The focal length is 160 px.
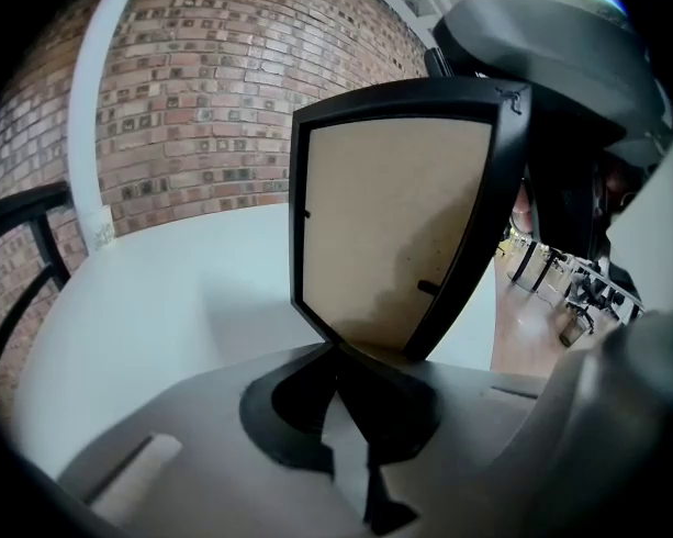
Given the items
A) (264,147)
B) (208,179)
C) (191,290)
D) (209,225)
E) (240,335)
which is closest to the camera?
(240,335)

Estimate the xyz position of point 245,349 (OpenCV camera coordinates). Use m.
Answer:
(-0.068, 0.061, 0.108)

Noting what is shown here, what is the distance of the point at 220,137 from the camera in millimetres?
450

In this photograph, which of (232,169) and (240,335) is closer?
(240,335)

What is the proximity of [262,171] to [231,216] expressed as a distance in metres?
0.404

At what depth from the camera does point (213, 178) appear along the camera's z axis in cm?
51.2

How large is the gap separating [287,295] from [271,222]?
249 millimetres

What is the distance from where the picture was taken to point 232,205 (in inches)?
24.25

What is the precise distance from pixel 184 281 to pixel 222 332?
101 millimetres

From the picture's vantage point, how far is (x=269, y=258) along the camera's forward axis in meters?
0.222

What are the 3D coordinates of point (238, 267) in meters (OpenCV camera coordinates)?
(-0.125, -0.002, 0.195)

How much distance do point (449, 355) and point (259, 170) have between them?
83.5 centimetres

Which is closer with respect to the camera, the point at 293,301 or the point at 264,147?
the point at 293,301

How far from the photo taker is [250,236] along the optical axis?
0.908 feet

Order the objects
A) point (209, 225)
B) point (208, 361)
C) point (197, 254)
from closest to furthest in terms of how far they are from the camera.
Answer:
point (208, 361) < point (197, 254) < point (209, 225)

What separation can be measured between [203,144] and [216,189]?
0.184 meters

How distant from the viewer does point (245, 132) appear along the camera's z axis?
1.635 feet

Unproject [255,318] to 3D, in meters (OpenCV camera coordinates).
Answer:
(-0.071, 0.044, 0.134)

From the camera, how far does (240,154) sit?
21.06 inches

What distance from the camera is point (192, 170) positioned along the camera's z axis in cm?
44.6

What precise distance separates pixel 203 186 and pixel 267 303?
67.0 cm

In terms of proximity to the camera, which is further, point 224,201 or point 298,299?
point 224,201

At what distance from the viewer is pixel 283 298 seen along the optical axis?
16.1 centimetres
